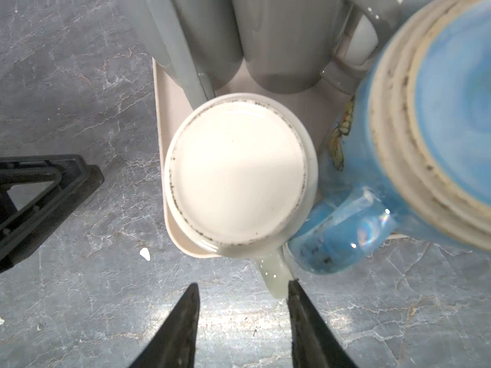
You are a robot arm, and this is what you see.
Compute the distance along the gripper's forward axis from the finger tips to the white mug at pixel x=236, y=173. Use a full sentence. The forward distance from the fingertips along the gripper's axis to the white mug at pixel x=236, y=173 is 3.3 cm.
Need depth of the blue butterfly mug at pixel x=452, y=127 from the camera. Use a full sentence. The distance from the camera to the blue butterfly mug at pixel x=452, y=127 is 6.1 cm.
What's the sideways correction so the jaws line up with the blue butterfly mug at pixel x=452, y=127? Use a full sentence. Measured left/right from the fingertips, the blue butterfly mug at pixel x=452, y=127 sits 6.2 cm right.
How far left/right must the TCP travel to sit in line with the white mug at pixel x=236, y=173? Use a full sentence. Lining my fingers up with the white mug at pixel x=236, y=173 takes a sideways move of 0.2 cm left.
